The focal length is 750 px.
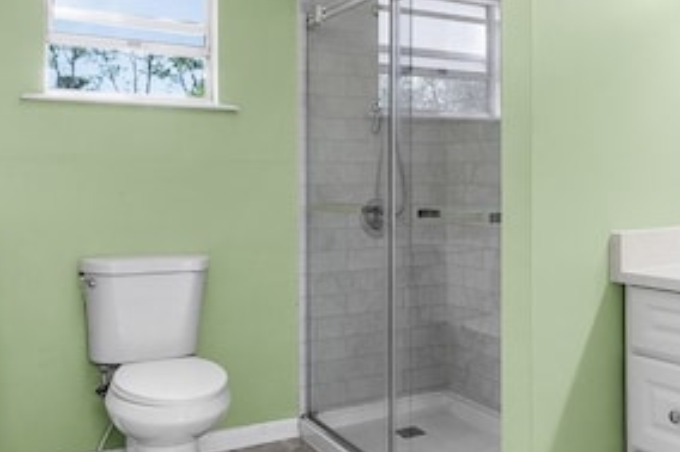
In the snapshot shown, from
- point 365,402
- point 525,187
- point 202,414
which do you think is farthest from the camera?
point 365,402

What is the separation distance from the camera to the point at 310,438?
3.30m

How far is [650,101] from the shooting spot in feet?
6.59

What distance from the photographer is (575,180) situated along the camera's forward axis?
1.88m

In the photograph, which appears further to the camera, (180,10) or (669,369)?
(180,10)

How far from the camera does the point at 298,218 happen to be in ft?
11.0

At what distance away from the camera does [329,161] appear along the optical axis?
3212mm

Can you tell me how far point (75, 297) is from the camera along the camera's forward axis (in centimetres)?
300

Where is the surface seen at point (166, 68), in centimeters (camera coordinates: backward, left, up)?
(-315, 70, 66)

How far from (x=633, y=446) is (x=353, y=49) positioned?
6.05ft

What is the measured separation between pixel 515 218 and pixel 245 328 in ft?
5.57

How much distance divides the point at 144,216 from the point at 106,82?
1.80 feet

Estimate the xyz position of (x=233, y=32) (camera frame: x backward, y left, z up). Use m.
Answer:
(-3.16, 0.43, 0.82)

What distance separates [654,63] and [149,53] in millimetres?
2008

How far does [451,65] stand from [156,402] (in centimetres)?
148

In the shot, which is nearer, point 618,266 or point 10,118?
point 618,266

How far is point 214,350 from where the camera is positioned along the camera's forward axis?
322 centimetres

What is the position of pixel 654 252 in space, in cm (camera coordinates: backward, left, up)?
(-201, -88, -7)

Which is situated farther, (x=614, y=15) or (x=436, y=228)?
(x=436, y=228)

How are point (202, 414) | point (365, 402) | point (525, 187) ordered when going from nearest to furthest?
point (525, 187) < point (202, 414) < point (365, 402)

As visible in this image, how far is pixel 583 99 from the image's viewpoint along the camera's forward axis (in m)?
1.88

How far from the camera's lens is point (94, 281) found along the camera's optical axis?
288cm

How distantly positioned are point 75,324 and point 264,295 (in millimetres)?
735
